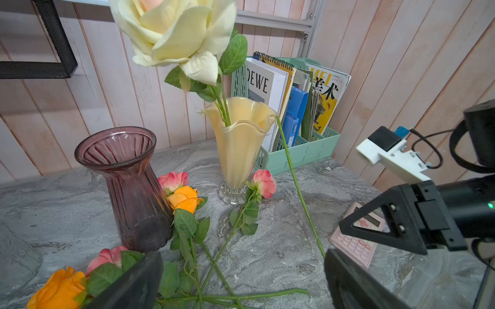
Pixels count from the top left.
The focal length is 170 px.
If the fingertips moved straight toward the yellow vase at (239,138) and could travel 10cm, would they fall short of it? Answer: Yes
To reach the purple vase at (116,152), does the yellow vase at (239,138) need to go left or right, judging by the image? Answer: Left
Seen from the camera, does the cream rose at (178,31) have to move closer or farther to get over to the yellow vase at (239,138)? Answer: Farther
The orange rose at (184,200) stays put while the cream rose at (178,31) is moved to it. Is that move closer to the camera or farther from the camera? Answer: Farther
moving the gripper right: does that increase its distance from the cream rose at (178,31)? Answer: Yes
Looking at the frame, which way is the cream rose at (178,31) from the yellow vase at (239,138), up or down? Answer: Up
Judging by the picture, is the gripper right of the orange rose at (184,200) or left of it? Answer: Right
